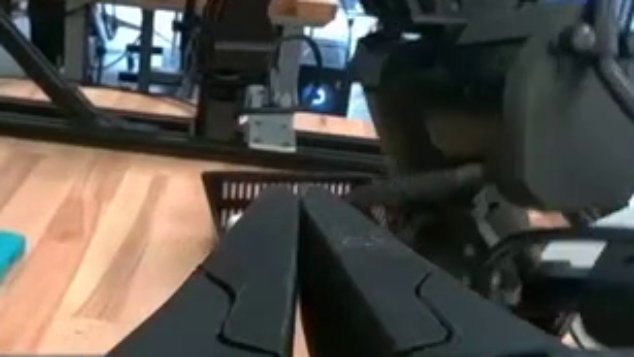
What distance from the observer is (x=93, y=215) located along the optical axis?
0.579 m

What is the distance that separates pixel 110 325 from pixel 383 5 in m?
0.288

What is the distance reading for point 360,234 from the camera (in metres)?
0.088

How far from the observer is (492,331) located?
65mm

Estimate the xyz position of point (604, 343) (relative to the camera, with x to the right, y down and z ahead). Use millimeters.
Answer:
(120, 69, 307)

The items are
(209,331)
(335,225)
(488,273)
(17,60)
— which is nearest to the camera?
(209,331)

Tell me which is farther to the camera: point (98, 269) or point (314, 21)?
point (314, 21)

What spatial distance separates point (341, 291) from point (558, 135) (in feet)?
0.625

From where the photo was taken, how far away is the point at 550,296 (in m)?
0.333

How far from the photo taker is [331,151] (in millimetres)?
746

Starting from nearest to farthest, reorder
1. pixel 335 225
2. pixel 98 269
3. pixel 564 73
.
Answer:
pixel 335 225 < pixel 564 73 < pixel 98 269

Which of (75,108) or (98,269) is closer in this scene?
(98,269)

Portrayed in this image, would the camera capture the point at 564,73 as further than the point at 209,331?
Yes

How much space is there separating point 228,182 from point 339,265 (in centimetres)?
50.9

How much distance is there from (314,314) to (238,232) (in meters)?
0.017

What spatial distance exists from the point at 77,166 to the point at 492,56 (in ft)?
1.639

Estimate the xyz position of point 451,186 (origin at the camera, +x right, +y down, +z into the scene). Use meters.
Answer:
(0.059, 0.003, 0.309)

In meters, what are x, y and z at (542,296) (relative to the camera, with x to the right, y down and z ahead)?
(0.104, 0.054, 0.333)

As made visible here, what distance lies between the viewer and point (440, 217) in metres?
0.323

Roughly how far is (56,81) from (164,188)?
0.170 metres

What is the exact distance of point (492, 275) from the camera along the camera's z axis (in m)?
0.316

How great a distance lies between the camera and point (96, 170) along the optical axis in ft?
2.157

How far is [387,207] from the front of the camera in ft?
1.100
